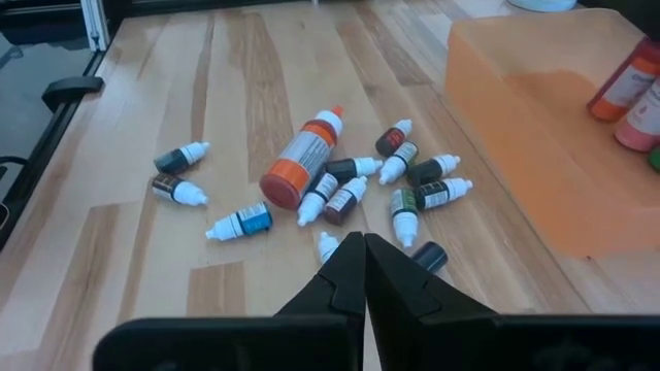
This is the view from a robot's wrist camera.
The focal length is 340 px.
> Can you tell me if the larger red-orange bottle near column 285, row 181 is narrow enough for a gripper that opens to 2 centimeters? Answer yes or no.
No.
> When the dark vial near column 429, row 257 is moved to the larger red-orange bottle, does it go right or left in the photo?
Left.
> Direction check: does moving the dark vial near column 429, row 257 to the small food coloring vial near column 251, row 221 mean going left or right in the image?
Left.
> With the larger red-orange bottle as the fixed target, is the dark vial near column 429, row 257 moved down or up in the image?
Up.
